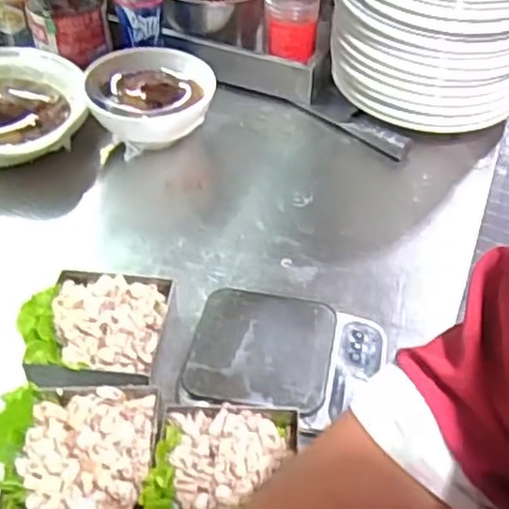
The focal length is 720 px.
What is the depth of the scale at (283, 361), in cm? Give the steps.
Endpoints: (201, 311), (382, 365)
Real size ~ 19.6 cm
Size in the image = sqrt((382 - 201)**2 + (365 - 311)**2) = 189 px
Distance from the camera = focal length * real size / size in the image = 720 * 19.6 / 189 = 74.7 cm
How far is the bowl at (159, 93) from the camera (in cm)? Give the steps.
Endpoints: (84, 86), (217, 86)
Real size ~ 18.9 cm
Size in the image = 217 - 84 = 133 px
Distance from the camera = focal length * real size / size in the image = 720 * 18.9 / 133 = 102.3 cm
